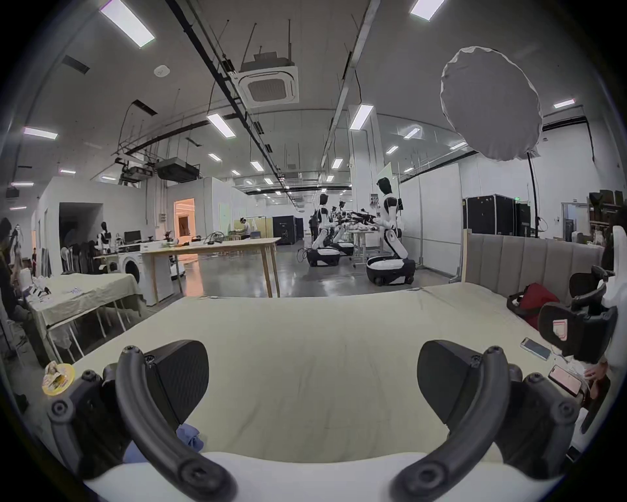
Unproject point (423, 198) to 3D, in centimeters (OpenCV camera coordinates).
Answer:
(205.0, -99.2, 302.3)

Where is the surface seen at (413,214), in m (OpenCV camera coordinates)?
(2.037, -0.755, 3.425)

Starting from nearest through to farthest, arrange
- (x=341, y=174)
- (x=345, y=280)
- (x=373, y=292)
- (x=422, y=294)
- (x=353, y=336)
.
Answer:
(x=353, y=336)
(x=422, y=294)
(x=373, y=292)
(x=345, y=280)
(x=341, y=174)

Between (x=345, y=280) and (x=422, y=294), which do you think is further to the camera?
(x=345, y=280)

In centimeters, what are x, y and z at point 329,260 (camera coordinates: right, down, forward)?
(32.3, 19.1, 395.5)

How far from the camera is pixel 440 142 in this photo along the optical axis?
6.315 metres

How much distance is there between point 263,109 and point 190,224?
5.375 m

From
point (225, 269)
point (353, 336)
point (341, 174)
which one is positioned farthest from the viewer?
point (341, 174)

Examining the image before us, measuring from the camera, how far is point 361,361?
49.6 cm

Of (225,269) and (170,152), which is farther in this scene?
(170,152)

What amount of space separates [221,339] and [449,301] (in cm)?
111.3

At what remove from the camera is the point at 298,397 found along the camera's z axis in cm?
36.9

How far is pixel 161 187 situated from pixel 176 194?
2.595ft

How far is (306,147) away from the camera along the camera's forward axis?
7973 millimetres

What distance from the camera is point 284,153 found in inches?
328.67

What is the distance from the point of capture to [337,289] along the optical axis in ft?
8.605

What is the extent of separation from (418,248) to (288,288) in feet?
8.534

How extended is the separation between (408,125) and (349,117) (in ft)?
8.551

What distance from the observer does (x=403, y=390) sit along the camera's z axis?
34.9cm

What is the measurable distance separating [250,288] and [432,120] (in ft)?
27.475

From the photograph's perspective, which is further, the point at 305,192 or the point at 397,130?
the point at 305,192

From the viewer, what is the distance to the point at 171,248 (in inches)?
72.74

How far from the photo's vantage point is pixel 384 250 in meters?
4.983
